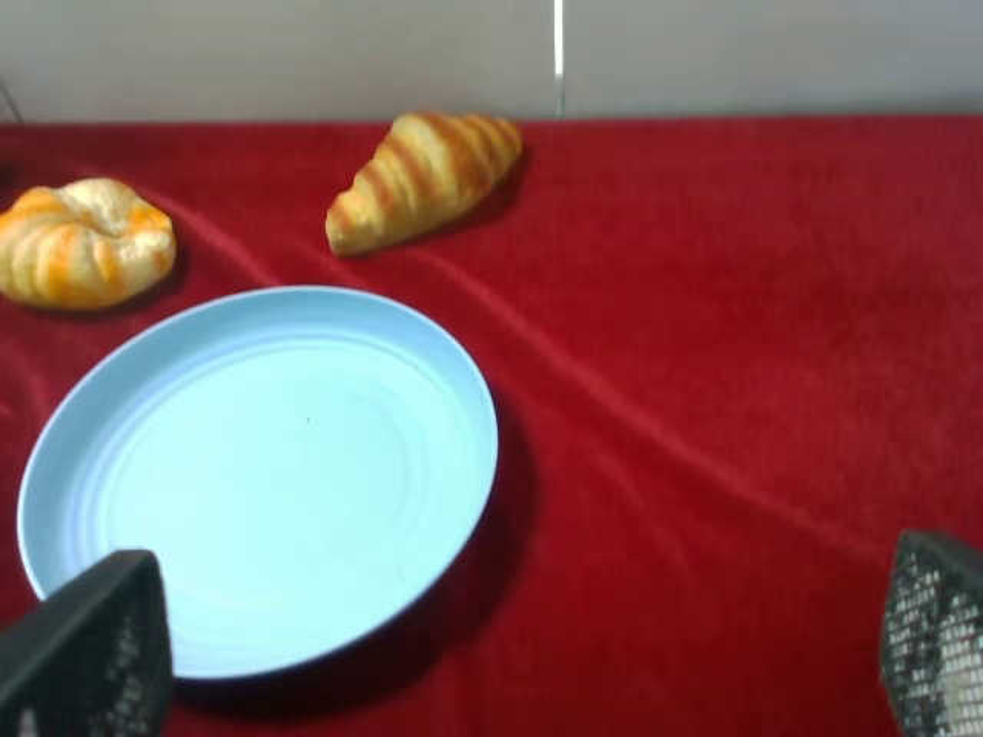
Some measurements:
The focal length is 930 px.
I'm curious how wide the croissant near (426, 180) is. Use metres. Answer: Somewhere near 0.076 m.
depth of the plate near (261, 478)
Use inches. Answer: It's 18.4 in away.
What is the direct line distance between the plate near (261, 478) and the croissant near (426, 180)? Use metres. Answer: Looks like 0.215 m.
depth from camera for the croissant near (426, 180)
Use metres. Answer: Estimated at 0.575 m.
